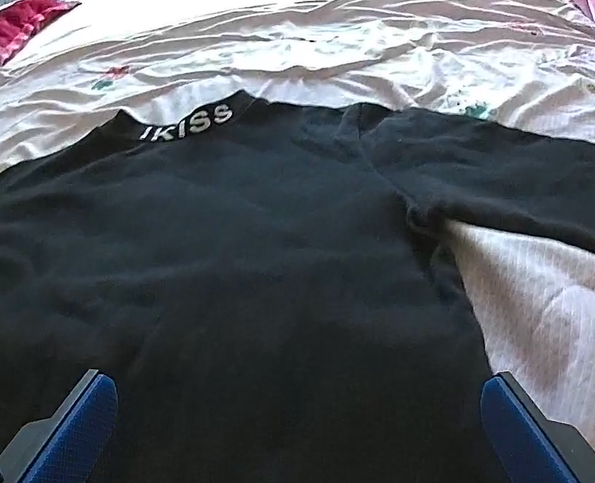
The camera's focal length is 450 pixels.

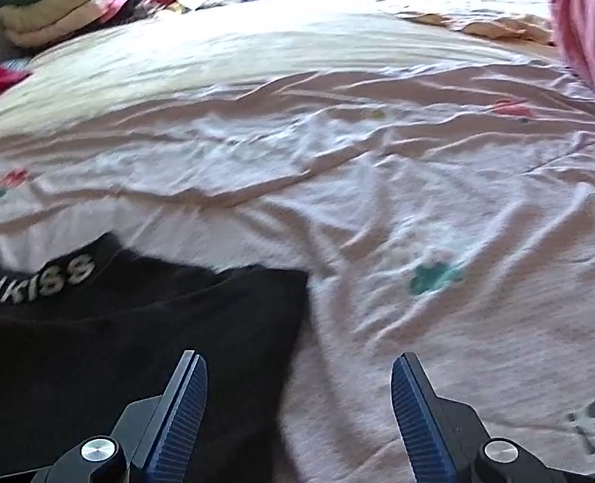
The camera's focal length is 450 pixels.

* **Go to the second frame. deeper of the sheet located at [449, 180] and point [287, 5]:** point [287, 5]
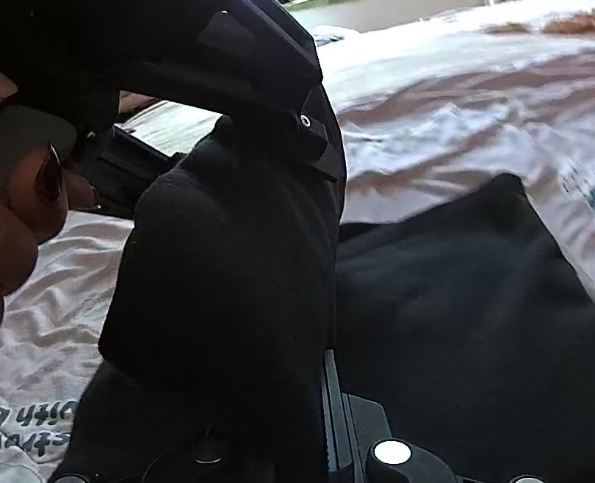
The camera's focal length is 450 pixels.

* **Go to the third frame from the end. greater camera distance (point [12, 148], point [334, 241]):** point [12, 148]
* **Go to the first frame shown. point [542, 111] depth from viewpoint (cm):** 36.0
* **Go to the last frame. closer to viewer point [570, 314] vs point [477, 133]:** point [570, 314]
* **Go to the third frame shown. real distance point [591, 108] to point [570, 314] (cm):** 32.0
